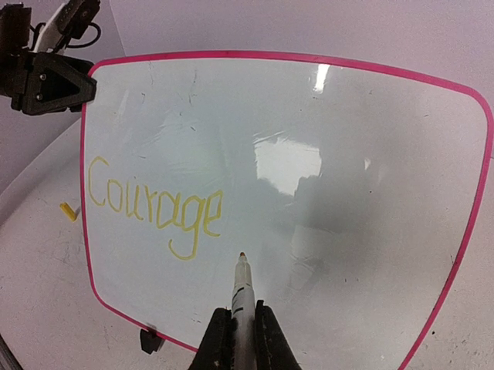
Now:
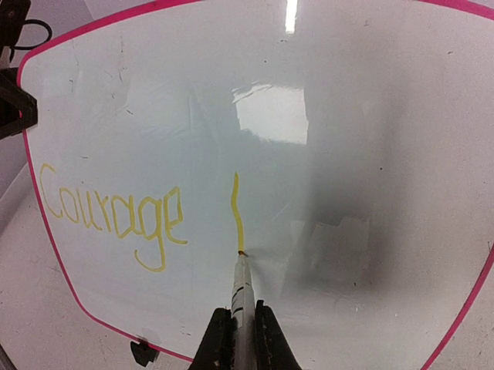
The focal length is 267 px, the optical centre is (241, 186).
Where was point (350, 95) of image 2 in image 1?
[354, 139]
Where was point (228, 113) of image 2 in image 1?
[270, 142]
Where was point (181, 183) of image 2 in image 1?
[224, 187]
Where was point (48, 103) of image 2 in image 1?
[116, 107]
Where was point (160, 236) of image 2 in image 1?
[196, 229]
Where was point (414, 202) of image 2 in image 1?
[393, 218]
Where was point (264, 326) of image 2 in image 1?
on the gripper
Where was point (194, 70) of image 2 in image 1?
[250, 107]
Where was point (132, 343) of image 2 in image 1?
[142, 330]
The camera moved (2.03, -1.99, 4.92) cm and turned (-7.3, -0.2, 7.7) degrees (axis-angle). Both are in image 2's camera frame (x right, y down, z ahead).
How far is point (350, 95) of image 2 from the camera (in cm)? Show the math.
Match in image 1: (354, 139)
Lens distortion: too large to triangulate
Estimated depth ~ 10.1 cm
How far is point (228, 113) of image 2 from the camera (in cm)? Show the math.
Match in image 1: (270, 142)
Lens distortion: small
Without the rotation = (270, 142) rotated by (7.3, 0.2, -7.7) degrees = (263, 102)
Disparity in x = 263 - 228 = 35 px
Pixels from centre = 263 - 241 = 22 px
Depth = (focal length * move right - pixels from centre * move ahead) / disparity = (267 * 2.03 - 22 * 4.92) / 35 = (542.01 - 108.24) / 35 = 433.77 / 35 = 12.4 cm
